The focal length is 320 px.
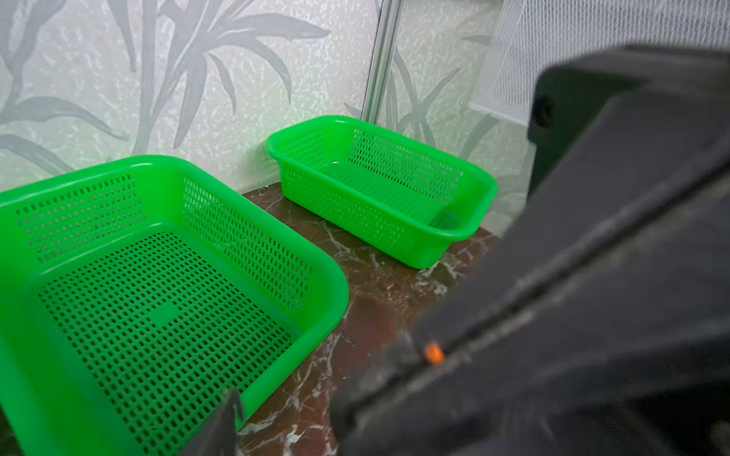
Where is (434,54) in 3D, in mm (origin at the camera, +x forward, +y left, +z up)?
(692, -138, 333)

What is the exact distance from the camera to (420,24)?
0.686 m

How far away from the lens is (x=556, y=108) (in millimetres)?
87

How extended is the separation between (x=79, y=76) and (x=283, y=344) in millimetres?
394

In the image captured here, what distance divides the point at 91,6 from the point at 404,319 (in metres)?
0.520

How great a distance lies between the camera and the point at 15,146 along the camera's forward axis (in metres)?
0.336

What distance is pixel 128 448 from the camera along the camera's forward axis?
9.77 inches

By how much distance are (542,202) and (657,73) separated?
0.126ft

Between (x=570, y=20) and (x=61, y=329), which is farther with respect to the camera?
(x=570, y=20)

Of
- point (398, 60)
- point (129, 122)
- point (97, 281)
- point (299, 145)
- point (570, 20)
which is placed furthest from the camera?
point (398, 60)

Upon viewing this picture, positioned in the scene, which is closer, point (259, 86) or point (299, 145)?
point (259, 86)

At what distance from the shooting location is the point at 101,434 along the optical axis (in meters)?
0.245

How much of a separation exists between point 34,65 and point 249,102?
0.288 m

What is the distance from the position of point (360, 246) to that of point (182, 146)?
32.9cm

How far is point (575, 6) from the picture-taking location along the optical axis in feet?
1.648

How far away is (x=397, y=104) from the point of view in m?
0.778

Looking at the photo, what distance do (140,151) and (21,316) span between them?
255mm

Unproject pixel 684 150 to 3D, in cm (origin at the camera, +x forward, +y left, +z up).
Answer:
(5.4, -4.7, 1.1)

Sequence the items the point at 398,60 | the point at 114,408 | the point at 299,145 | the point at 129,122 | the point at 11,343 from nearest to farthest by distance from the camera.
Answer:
the point at 11,343, the point at 114,408, the point at 129,122, the point at 299,145, the point at 398,60

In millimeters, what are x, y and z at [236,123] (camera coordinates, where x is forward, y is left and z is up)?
(556, 232, 174)

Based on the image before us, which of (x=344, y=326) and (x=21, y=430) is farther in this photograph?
(x=344, y=326)

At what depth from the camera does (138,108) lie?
423 mm

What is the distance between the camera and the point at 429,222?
0.622 m
